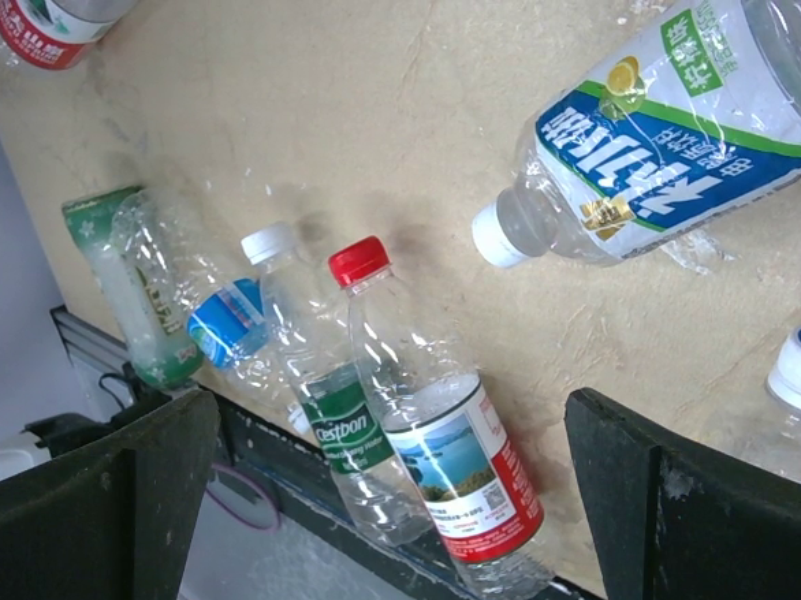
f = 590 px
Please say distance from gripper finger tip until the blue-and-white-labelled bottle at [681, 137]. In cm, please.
My estimate: 11.4 cm.
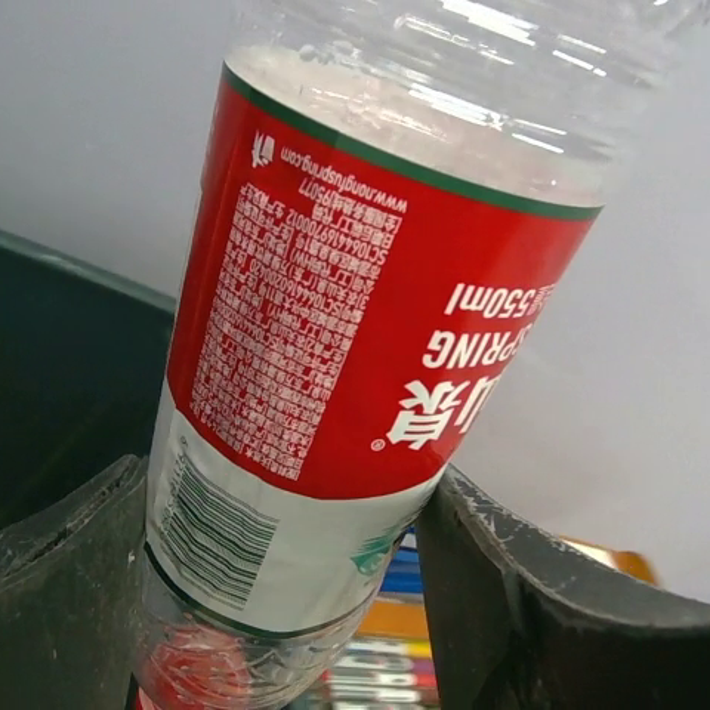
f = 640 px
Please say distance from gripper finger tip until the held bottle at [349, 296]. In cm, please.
My estimate: 7.3 cm.
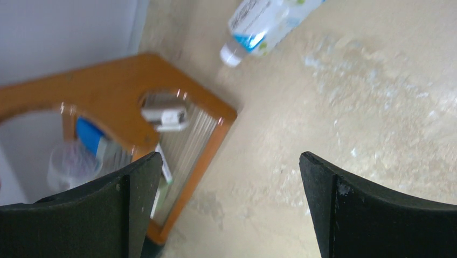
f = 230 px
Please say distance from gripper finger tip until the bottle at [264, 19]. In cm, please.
My estimate: 16.4 cm.
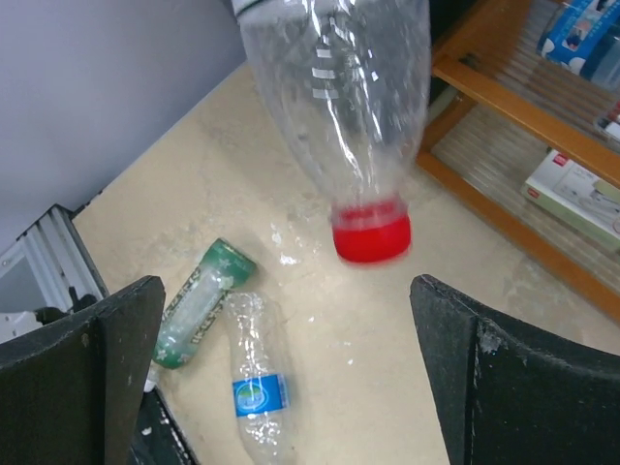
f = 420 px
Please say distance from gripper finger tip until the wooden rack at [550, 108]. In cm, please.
My estimate: 35.1 cm.
